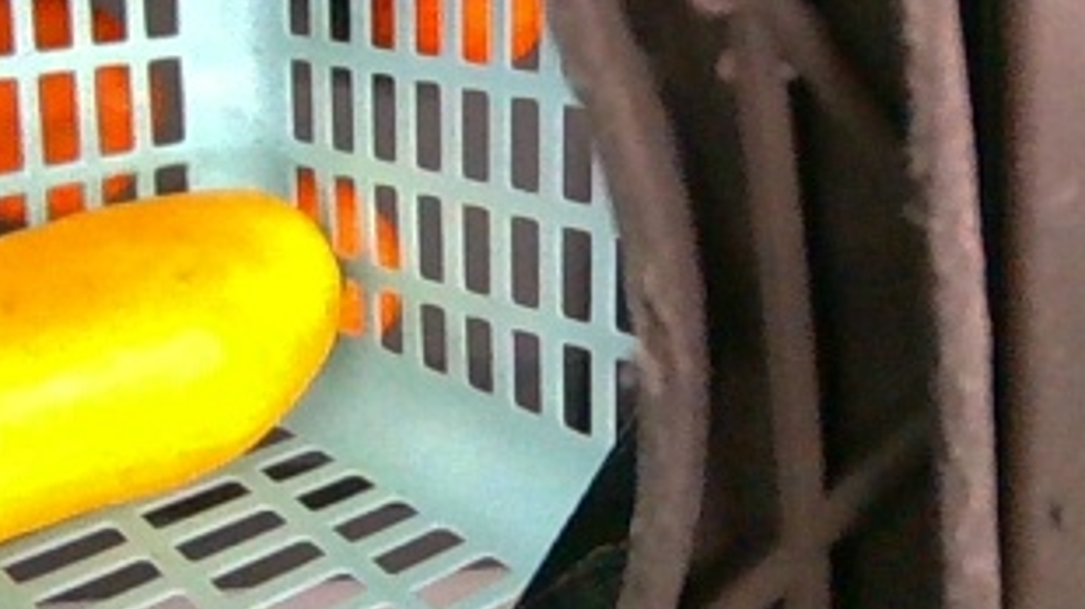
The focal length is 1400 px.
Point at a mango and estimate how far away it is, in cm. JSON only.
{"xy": [68, 376], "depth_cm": 27.7}
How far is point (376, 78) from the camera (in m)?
0.330
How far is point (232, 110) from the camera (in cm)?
34.2
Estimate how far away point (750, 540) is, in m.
0.075
